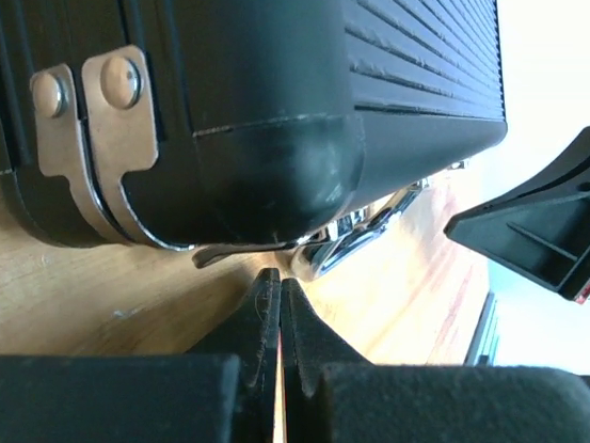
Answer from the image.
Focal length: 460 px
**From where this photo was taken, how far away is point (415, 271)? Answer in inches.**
12.5 inches

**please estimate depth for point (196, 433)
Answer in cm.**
3.1 centimeters

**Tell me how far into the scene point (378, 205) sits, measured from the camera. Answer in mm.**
242 millimeters

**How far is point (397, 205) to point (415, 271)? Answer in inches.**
3.3 inches

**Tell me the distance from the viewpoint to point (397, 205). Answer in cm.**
24.9 centimeters

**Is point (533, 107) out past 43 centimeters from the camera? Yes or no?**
yes

